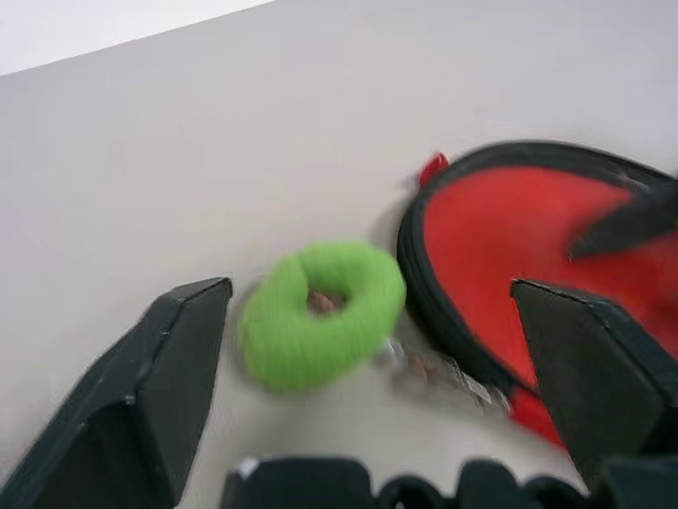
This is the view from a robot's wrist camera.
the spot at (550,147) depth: 0.242m
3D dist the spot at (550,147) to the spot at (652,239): 0.082m
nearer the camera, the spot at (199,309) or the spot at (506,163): the spot at (199,309)
